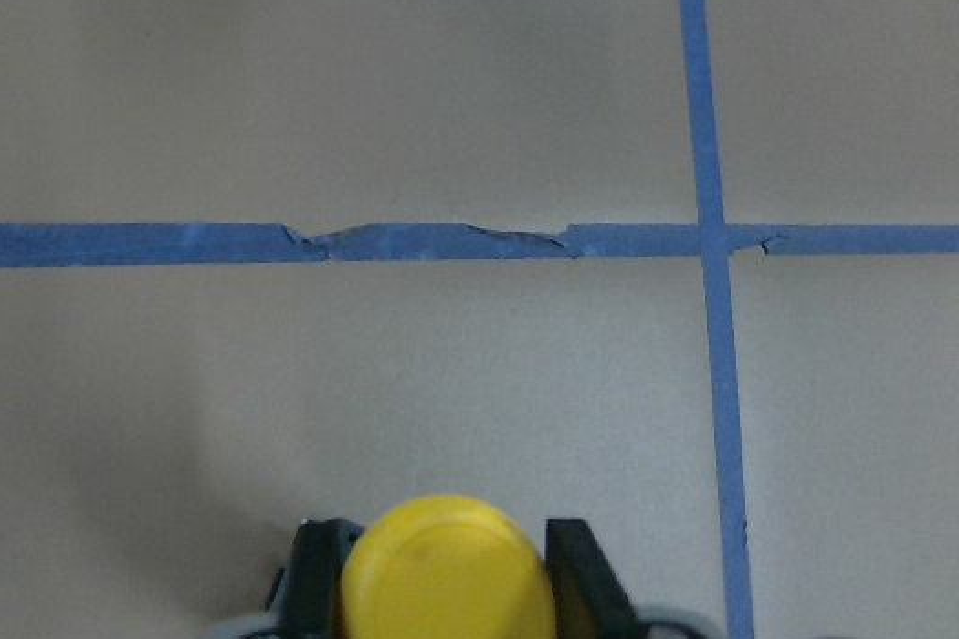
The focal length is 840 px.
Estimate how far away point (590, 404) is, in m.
0.24
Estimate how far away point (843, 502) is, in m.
0.27
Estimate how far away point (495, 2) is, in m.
0.24
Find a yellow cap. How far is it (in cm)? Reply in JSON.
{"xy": [444, 581], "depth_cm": 13.8}
